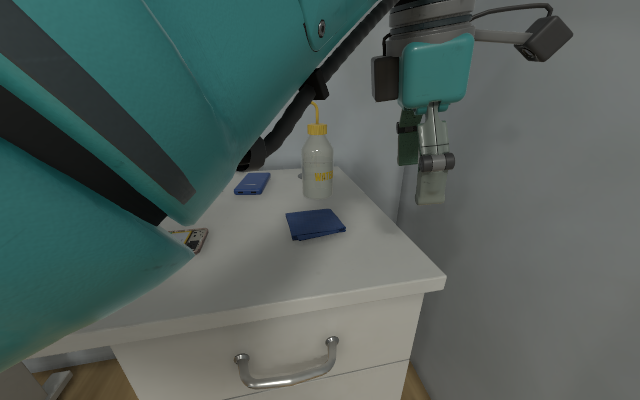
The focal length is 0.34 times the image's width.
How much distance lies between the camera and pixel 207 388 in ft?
1.105

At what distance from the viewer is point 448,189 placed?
2.133ft

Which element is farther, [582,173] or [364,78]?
[364,78]

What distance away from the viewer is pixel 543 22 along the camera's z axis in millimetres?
187

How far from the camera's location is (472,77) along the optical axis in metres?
0.545

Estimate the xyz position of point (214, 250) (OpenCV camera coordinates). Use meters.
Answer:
(-0.163, 0.078, 0.367)

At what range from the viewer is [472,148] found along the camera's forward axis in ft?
1.840

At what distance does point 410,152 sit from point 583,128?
29.2cm

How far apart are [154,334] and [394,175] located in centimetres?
79.7

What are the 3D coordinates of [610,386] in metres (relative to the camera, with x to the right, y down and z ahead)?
(0.432, 0.277, 0.352)

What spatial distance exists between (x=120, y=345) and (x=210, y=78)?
1.221 ft

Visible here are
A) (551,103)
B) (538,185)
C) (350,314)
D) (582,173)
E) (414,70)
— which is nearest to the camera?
(414,70)

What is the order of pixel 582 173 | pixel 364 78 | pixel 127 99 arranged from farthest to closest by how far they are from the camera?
1. pixel 364 78
2. pixel 582 173
3. pixel 127 99

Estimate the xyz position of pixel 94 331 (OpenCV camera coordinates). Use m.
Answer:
(-0.230, 0.134, 0.242)

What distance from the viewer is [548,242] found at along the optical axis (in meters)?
0.418

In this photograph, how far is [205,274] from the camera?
31.8 centimetres

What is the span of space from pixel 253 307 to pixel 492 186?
537 millimetres

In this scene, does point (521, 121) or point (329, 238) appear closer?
point (329, 238)

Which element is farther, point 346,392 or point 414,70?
point 346,392

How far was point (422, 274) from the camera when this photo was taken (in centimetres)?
31.6

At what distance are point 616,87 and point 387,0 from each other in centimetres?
42.7

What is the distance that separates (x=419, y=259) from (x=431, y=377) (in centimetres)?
72.7

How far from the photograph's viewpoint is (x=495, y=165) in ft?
1.661
